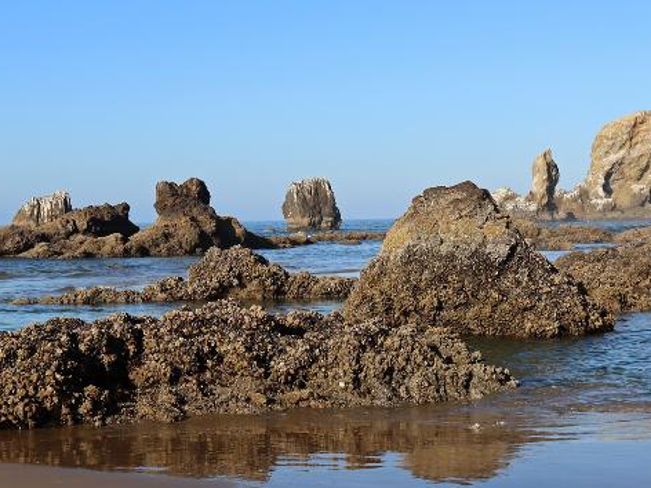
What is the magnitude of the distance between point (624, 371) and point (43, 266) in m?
32.3

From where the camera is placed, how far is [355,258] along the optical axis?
42463mm

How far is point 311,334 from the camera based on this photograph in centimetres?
997

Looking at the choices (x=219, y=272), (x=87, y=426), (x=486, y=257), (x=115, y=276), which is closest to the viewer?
(x=87, y=426)

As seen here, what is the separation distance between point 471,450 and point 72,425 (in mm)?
3443

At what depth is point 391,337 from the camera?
10.0 meters

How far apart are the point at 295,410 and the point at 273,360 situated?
62cm

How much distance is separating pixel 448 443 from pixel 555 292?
7190 mm

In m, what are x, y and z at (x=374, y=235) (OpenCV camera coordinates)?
(3.55, -0.65, 71.91)

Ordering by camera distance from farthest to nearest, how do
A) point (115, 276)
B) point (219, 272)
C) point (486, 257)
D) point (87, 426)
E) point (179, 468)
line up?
point (115, 276) → point (219, 272) → point (486, 257) → point (87, 426) → point (179, 468)

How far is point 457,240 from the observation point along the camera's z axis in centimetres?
1517

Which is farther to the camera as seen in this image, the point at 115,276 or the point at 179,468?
the point at 115,276

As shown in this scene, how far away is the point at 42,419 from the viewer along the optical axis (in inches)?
331

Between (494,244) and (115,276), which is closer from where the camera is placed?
(494,244)

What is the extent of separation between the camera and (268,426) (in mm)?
8367

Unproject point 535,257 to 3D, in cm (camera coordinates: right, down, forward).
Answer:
(316, 20, 1495)

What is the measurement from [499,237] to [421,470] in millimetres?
8860

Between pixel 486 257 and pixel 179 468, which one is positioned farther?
pixel 486 257

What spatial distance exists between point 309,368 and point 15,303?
14203 millimetres

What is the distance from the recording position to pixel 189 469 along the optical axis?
6.76m

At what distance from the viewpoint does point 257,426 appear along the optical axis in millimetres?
8374

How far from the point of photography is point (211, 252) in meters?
24.1

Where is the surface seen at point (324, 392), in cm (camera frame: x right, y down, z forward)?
(-1, 138, 923)
